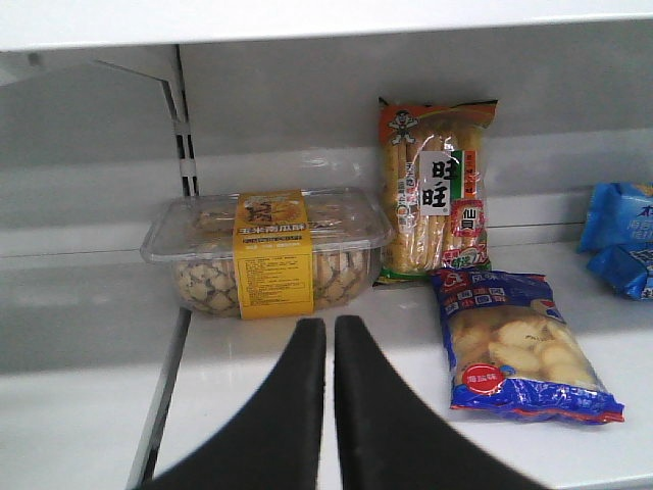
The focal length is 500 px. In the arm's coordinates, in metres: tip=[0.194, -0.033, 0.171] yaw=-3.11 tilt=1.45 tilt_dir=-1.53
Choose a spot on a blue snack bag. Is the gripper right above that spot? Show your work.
Blue snack bag: pixel (514, 343)
Spot straight below the gripper: below the picture
Error right in the picture: about 0.148 m
Error up in the picture: about 0.226 m
Picture right, in the arm's axes = (cos(yaw), sin(yaw)) = (cos(-3.11), sin(-3.11)) = (-1.000, -0.032)
Picture up, in the arm's axes = (-sin(yaw), cos(yaw)) = (0.032, -1.000)
Move = error right * picture right + error up * picture up = 0.148 * (-1.000, -0.032) + 0.226 * (0.032, -1.000) = (-0.141, -0.231) m
Goal = tip + move = (0.194, -0.033) + (-0.141, -0.231) = (0.053, -0.264) m
Length of the move = sqrt((-0.141)^2 + (-0.231)^2) = 0.271 m
Lined up (within 0.02 m)? 0.271 >= 0.02, so no
